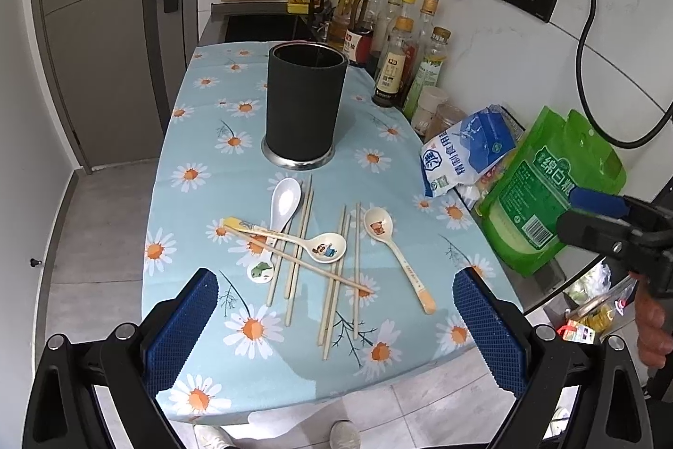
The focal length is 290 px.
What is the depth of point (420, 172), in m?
0.480
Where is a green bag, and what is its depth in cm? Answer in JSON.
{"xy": [549, 185], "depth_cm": 31.0}
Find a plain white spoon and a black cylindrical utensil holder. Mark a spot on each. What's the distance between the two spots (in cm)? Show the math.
Plain white spoon: at (285, 203), depth ~ 37.0 cm
Black cylindrical utensil holder: at (305, 106), depth ~ 36.6 cm
Difference in the image plane ~ 12.8 cm
Depth difference = 37.0 - 36.6 = 0.4 cm
Total distance = sqrt(difference in the image plane**2 + depth difference**2) = sqrt(12.8**2 + 0.4**2) = 12.8 cm
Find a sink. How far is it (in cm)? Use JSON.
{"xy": [261, 25], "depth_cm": 107.6}
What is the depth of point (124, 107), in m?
1.210
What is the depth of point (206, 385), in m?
0.213
